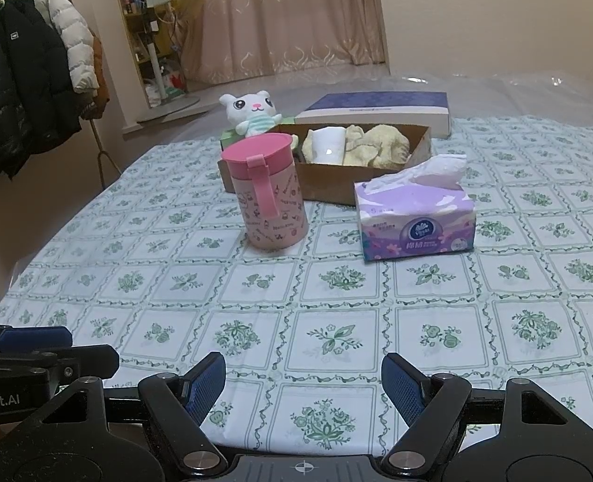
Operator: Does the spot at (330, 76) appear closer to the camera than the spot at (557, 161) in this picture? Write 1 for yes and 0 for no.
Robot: 0
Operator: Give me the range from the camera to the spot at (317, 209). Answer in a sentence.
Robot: The depth is 54.0 cm.
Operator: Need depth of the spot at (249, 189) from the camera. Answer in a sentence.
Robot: It's roughly 43.0 cm from the lens.
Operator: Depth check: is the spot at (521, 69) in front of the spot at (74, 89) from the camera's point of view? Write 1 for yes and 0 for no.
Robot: 0
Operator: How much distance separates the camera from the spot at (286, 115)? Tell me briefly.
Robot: Approximately 105.2 cm.
